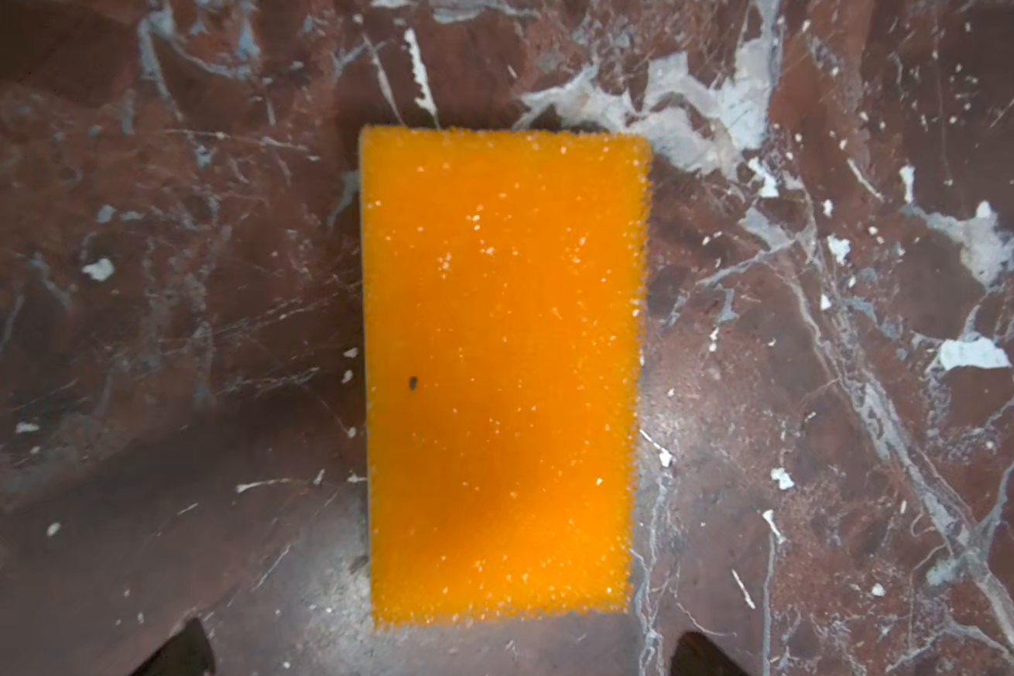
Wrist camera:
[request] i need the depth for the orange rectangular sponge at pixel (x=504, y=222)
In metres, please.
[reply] around 0.122 metres
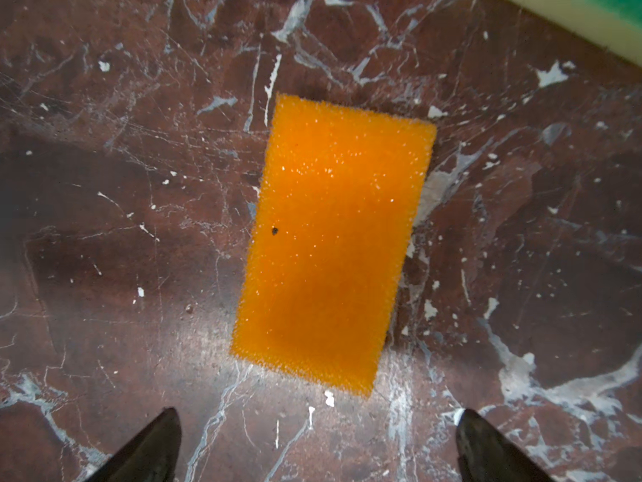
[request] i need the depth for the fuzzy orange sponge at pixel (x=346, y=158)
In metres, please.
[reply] around 0.118 metres
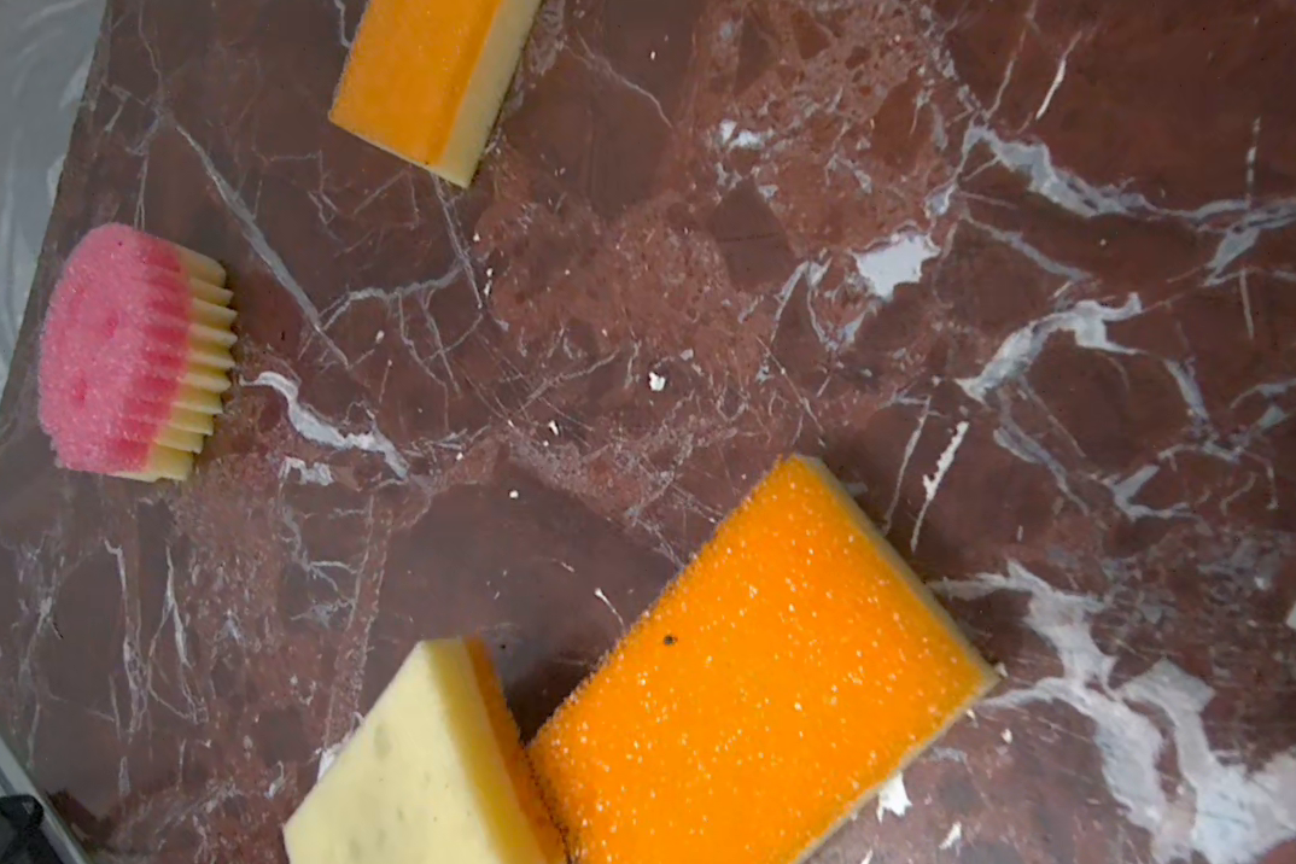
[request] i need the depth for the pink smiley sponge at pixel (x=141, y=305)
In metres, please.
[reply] around 0.342 metres
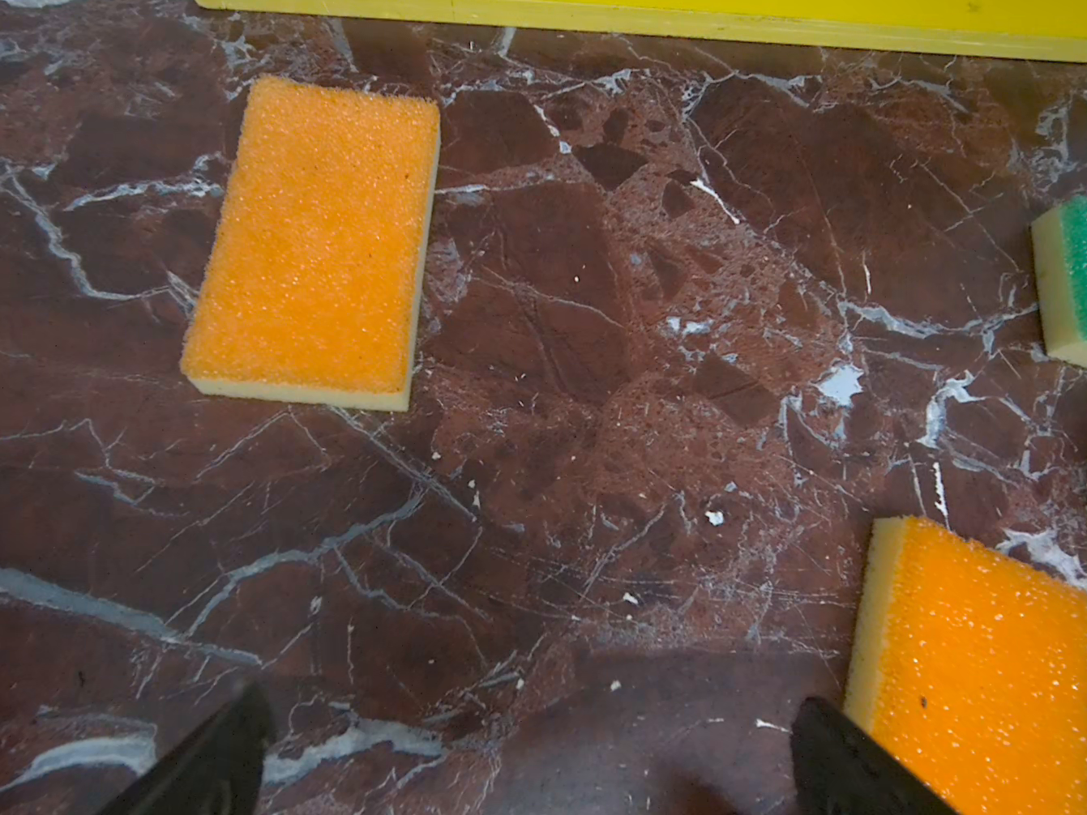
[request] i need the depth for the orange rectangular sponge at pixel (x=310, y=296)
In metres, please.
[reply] around 0.182 metres
